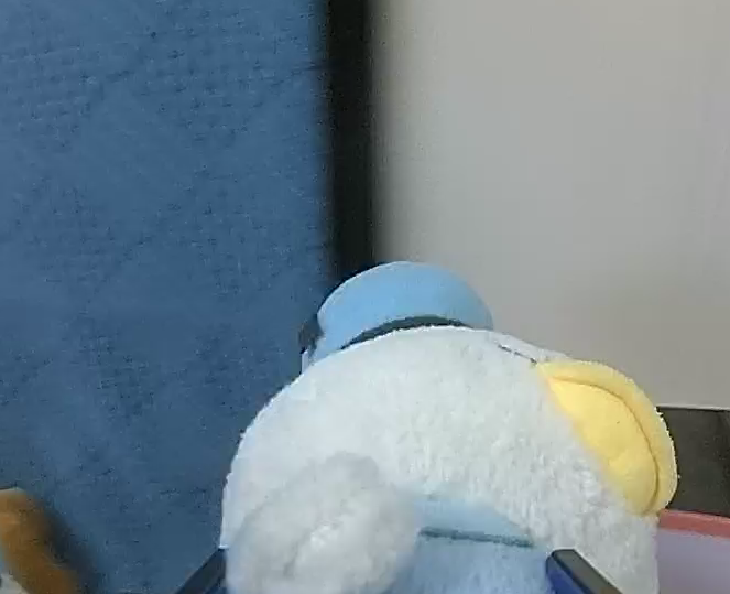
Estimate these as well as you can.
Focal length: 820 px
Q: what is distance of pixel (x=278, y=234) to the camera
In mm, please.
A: It's roughly 352 millimeters from the lens.
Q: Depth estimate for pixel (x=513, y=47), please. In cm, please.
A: Roughly 26.8 centimeters.
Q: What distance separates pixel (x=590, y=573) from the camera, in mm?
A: Estimated at 109 millimeters.
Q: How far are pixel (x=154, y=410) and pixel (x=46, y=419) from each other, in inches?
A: Straight line: 3.1 inches.
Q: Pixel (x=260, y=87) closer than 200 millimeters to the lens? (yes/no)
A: No
